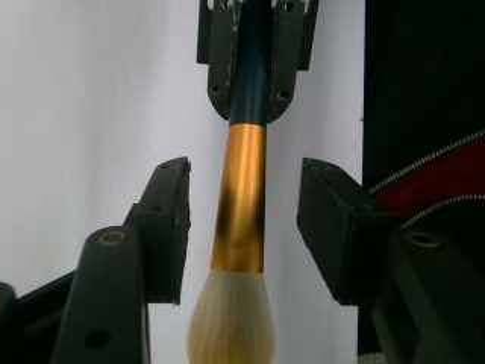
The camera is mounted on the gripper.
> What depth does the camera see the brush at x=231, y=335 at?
The brush at x=231, y=335 appears at a camera distance of 9.1 cm.
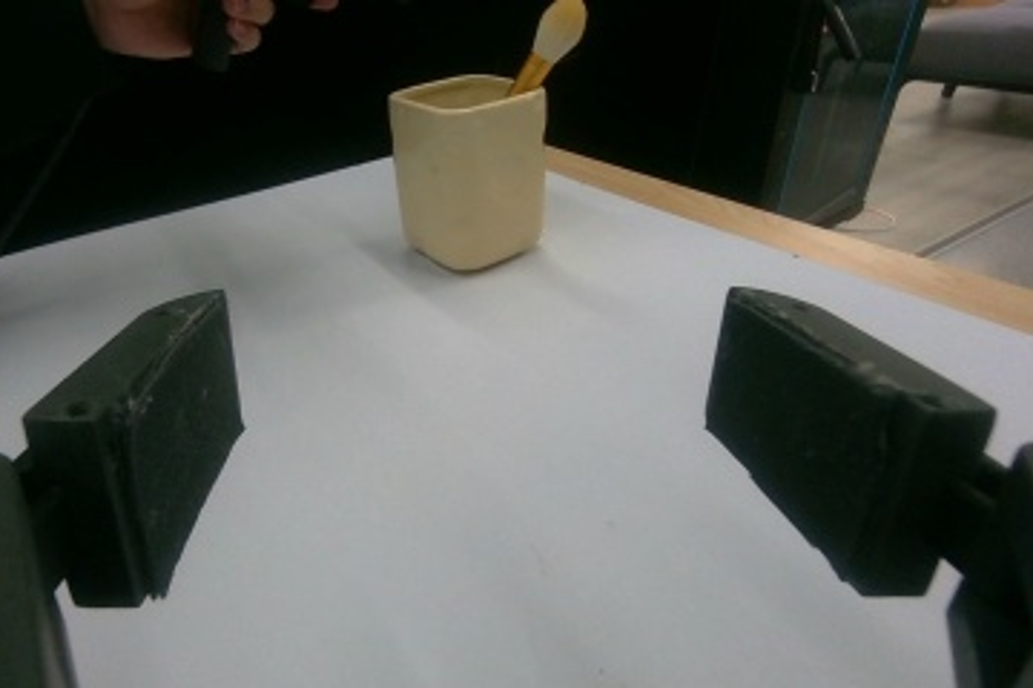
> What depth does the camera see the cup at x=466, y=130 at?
The cup at x=466, y=130 appears at a camera distance of 36.8 cm.
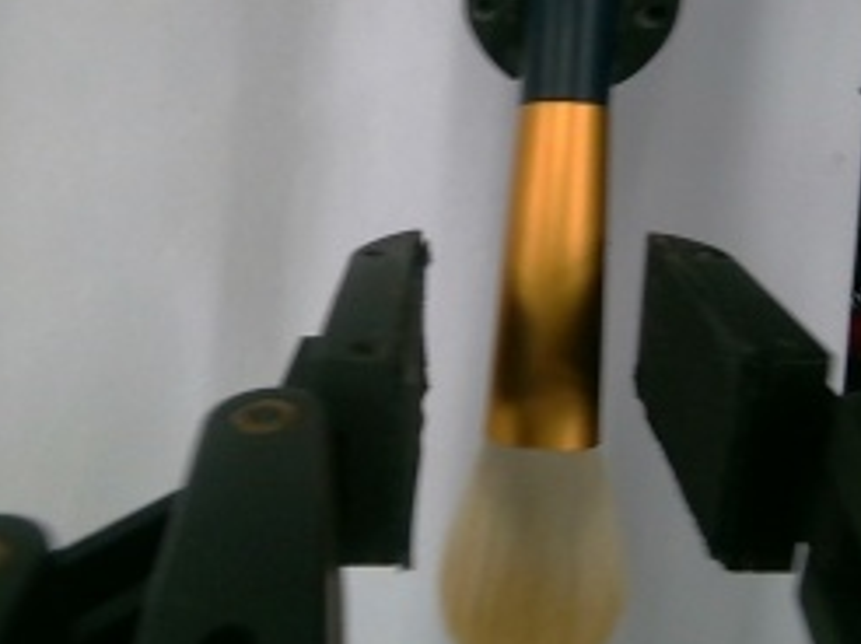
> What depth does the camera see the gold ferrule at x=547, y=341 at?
The gold ferrule at x=547, y=341 appears at a camera distance of 10.0 cm.
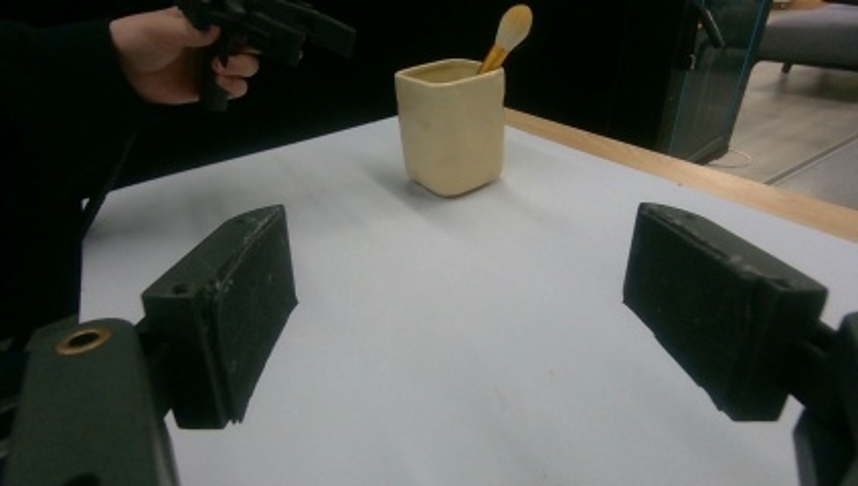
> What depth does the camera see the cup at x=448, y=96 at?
The cup at x=448, y=96 appears at a camera distance of 37.0 cm.
